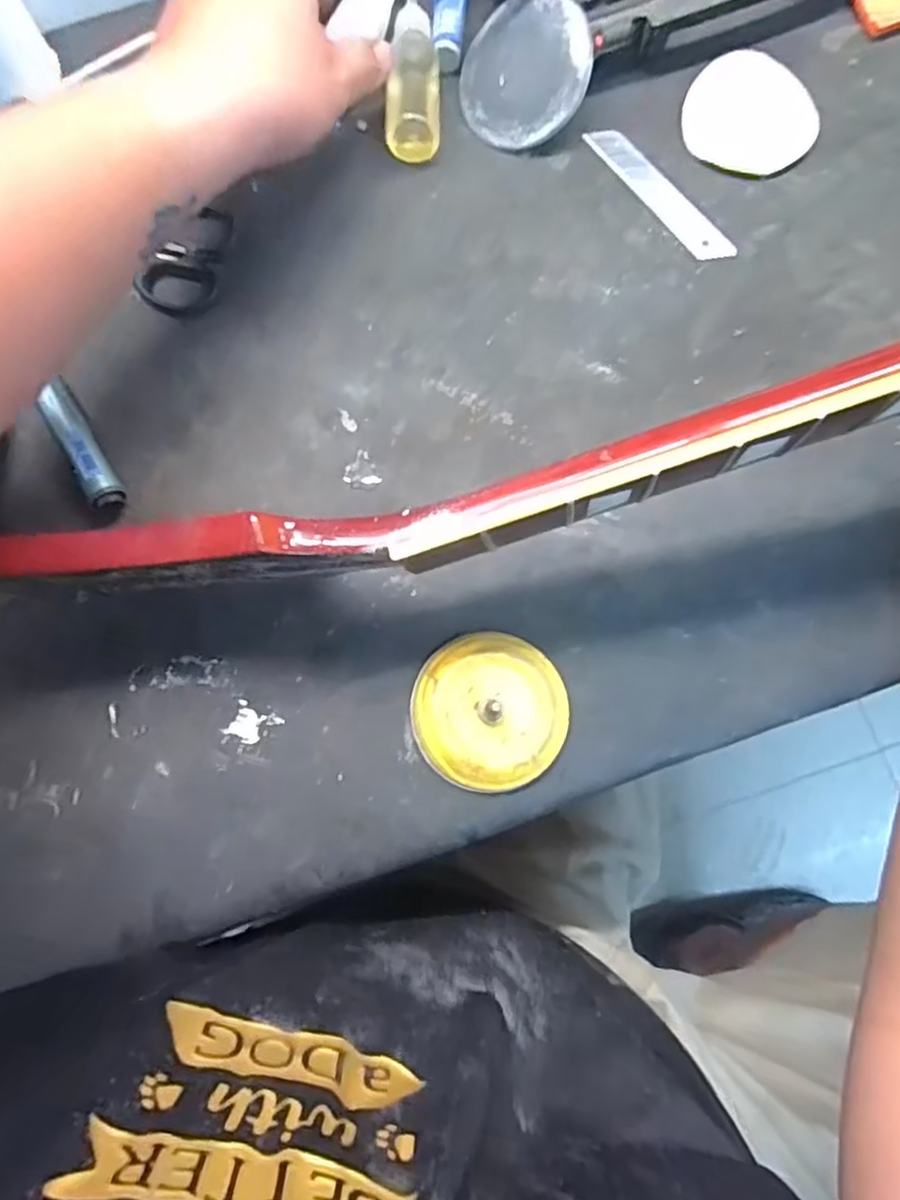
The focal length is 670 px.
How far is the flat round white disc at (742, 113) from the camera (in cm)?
37.0
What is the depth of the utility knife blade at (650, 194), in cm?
36.7
